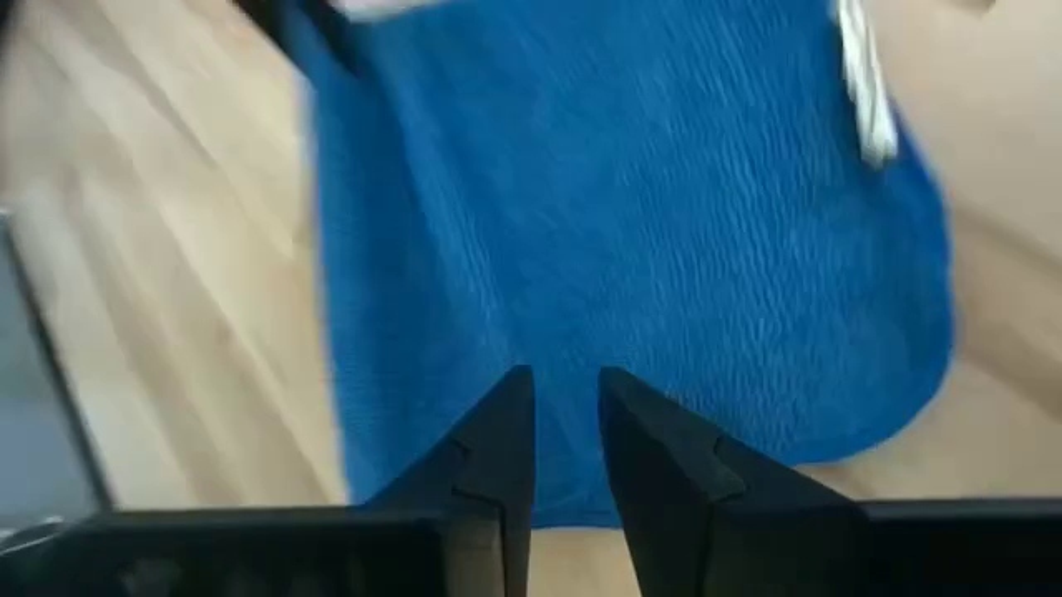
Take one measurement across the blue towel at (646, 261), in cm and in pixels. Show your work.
True size ≈ 18.5 cm
Edge pixels: (325, 265), (949, 258)
Size in the image = √((949 - 325)² + (265 - 258)²) = 624 px
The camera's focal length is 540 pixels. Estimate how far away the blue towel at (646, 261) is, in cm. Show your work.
Distance from the camera = focal length · true size / size in the image = 540 · 18.5 / 624 = 16.0 cm
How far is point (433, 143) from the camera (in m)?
0.175
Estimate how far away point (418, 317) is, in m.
0.177
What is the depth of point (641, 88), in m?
0.143
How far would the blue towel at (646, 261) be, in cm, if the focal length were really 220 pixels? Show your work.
Distance from the camera = focal length · true size / size in the image = 220 · 18.5 / 624 = 6.5 cm
